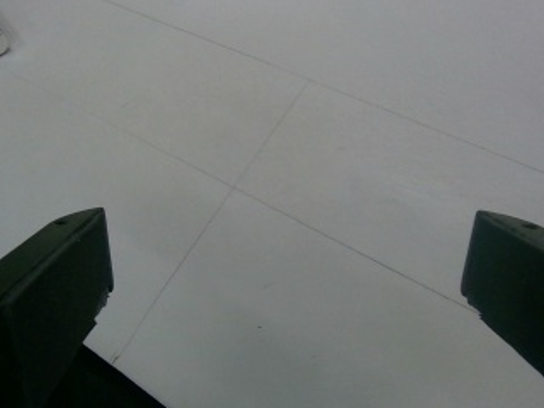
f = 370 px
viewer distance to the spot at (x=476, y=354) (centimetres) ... 17.3
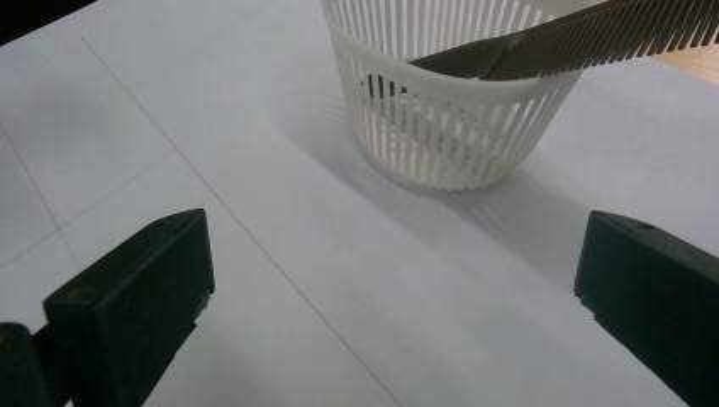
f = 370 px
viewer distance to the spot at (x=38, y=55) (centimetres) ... 34.5
